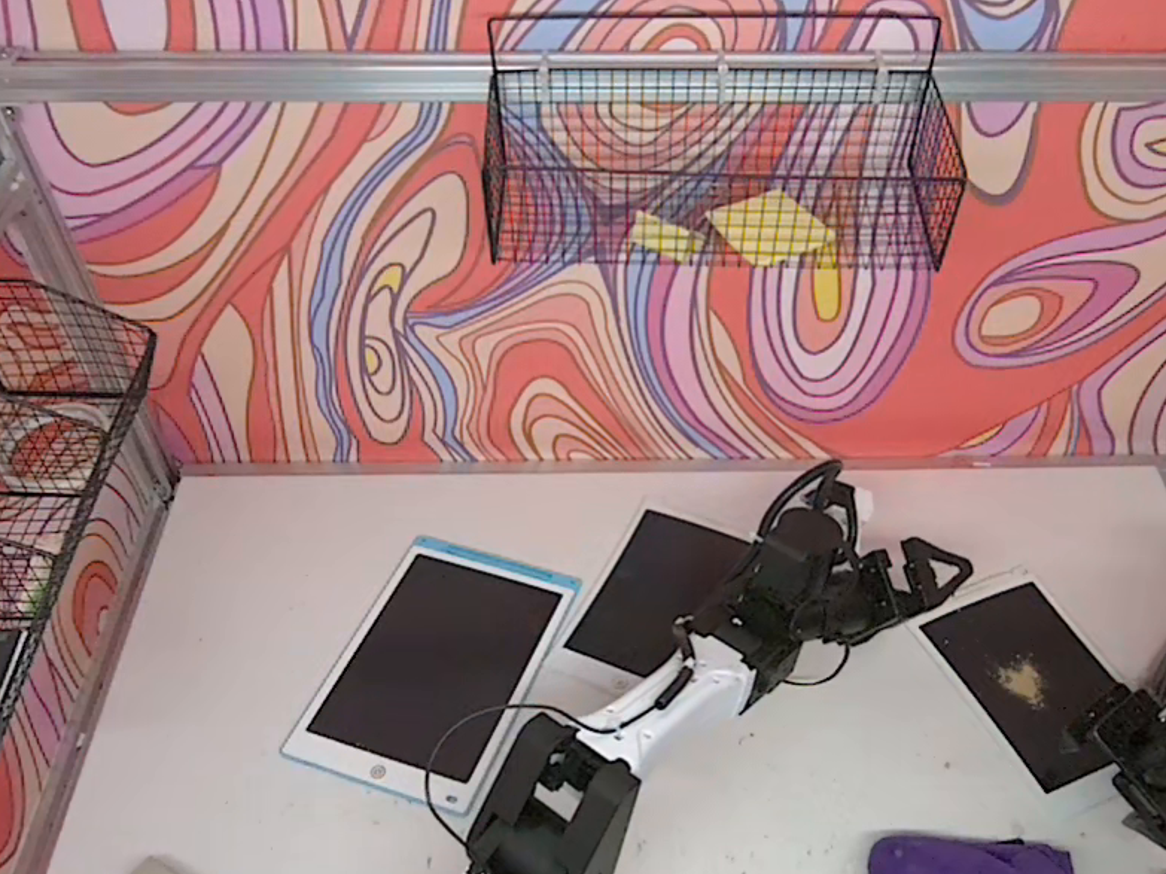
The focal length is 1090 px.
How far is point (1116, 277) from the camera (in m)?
1.097
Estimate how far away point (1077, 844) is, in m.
0.939
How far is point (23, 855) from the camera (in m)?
0.984
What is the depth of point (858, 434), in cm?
124.0
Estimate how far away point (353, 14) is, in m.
0.899
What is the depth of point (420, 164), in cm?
99.6
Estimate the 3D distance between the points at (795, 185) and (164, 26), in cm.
55.8
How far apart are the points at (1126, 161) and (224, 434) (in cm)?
96.6
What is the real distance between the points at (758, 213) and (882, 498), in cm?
39.7
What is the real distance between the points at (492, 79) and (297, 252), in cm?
29.2
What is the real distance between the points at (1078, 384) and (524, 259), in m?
0.617
